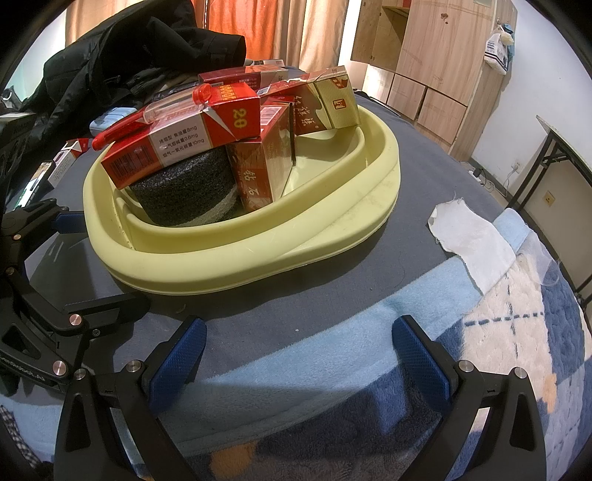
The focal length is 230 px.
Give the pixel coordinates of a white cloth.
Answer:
[470,241]

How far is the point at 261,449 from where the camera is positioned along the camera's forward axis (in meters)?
0.078

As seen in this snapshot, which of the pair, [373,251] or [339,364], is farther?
[373,251]

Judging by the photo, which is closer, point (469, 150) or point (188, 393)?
point (188, 393)

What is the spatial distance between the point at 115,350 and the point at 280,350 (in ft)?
0.333

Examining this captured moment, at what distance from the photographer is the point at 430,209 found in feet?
0.627

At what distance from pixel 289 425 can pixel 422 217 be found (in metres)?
0.194

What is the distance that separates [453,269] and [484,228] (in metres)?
0.088

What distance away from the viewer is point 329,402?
0.093 m

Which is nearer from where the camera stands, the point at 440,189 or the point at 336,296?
the point at 336,296

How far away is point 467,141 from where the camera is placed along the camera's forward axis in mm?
1170

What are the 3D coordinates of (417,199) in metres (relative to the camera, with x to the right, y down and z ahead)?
(0.123, -0.053, 0.196)

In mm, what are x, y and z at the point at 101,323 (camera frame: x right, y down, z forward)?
(-107, 39, 90)

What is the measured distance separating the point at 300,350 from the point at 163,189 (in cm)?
11.3

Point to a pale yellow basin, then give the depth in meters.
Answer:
(259, 259), 0.094 meters

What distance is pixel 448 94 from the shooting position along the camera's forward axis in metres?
0.968

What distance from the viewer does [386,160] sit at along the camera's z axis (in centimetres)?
13.9

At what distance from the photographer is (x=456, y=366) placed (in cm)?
7.1

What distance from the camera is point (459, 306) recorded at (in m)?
0.129
